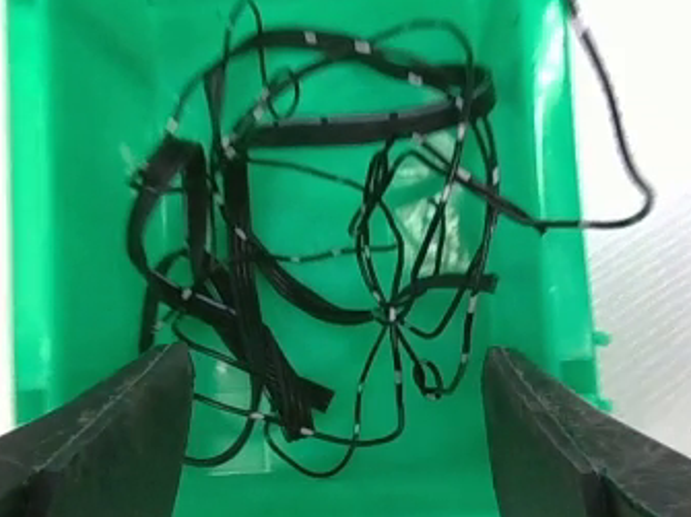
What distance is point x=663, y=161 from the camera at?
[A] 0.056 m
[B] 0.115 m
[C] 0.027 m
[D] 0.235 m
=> D
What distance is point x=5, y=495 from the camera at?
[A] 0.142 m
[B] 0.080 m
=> B
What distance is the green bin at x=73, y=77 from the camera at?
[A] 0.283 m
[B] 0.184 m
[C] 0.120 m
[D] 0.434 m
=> B
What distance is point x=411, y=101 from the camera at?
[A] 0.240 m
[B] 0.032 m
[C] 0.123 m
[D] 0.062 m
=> A
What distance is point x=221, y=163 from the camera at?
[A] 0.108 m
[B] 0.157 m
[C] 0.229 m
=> C
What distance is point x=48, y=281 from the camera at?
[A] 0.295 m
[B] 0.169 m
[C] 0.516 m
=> B
